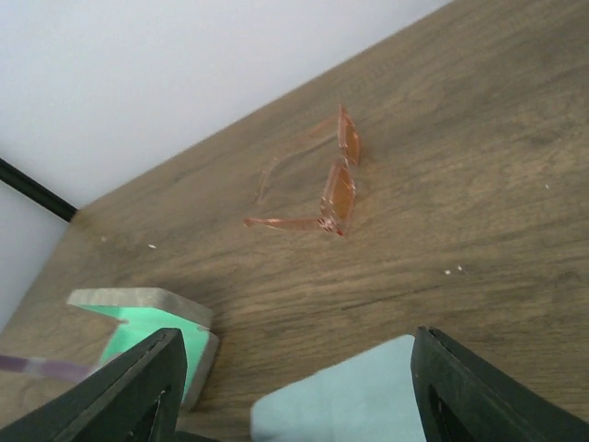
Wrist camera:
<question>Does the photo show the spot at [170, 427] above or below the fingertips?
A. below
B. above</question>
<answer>A</answer>
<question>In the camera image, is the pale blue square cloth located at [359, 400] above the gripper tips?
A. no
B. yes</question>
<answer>A</answer>
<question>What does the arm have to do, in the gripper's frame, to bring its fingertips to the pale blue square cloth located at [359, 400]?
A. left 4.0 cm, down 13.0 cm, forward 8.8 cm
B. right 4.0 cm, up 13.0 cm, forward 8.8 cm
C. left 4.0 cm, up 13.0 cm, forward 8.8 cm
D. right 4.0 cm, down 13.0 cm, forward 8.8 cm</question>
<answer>D</answer>
